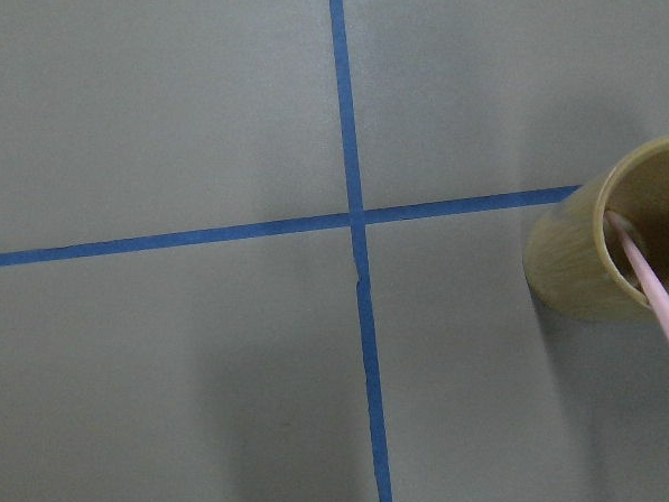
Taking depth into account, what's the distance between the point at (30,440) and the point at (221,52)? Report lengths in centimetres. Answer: My estimate is 32.2 cm.
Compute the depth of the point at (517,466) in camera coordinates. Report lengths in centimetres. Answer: Roughly 33.7 cm from the viewpoint.
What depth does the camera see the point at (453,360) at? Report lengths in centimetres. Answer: 34.9 cm, roughly.
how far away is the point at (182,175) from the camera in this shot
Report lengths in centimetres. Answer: 38.6 cm, roughly.
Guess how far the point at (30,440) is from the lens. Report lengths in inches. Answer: Estimated at 14.9 in.
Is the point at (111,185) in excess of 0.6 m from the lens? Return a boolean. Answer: false
